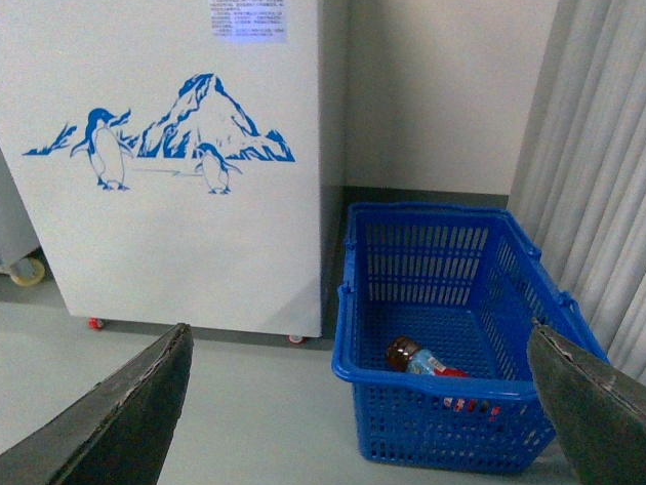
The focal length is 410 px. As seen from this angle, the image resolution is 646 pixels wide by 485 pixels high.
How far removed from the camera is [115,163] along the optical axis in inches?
24.29

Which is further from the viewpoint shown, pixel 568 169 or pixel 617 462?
pixel 568 169

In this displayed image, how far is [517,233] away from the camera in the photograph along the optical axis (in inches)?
28.82

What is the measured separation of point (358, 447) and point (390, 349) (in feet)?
0.604

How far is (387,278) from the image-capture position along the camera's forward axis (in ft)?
2.990

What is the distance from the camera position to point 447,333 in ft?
2.798

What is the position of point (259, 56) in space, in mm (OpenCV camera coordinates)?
(-82, -240, 530)

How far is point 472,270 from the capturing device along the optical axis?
34.64 inches

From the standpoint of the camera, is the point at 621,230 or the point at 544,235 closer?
the point at 621,230

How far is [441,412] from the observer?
21.57 inches

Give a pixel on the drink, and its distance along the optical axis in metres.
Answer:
(420, 360), 0.714 metres

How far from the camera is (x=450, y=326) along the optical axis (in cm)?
87.1

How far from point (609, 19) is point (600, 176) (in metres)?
0.247

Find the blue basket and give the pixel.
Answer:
(436,214)

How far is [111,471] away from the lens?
2.71 inches

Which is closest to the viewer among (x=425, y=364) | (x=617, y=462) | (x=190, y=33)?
(x=617, y=462)

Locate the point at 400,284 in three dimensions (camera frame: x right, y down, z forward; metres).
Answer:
(0.174, 0.095, 0.916)

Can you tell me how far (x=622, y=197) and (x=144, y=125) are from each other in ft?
2.344

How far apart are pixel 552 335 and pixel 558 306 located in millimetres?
544
